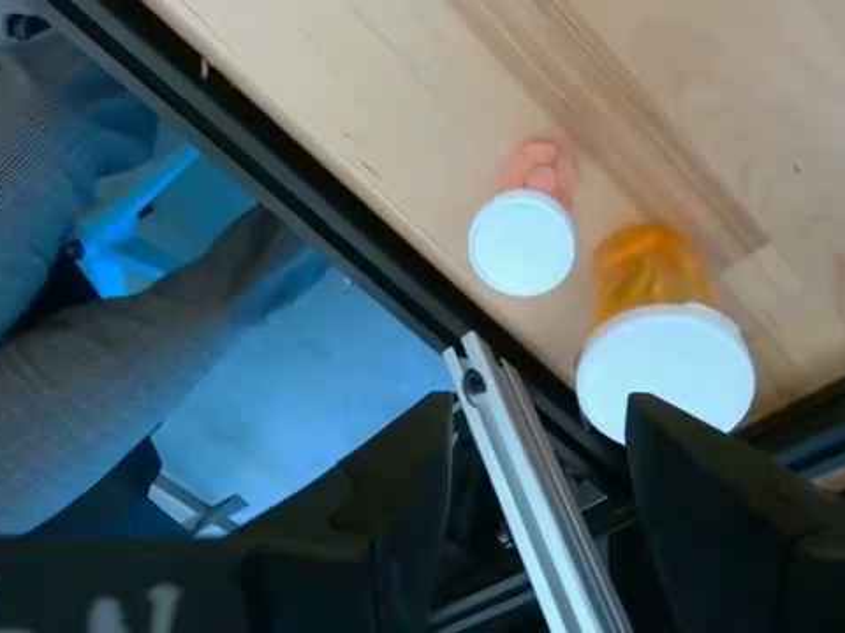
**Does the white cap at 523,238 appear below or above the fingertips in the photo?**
Above.

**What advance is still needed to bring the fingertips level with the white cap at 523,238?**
39 millimeters.

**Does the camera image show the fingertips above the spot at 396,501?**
Yes.

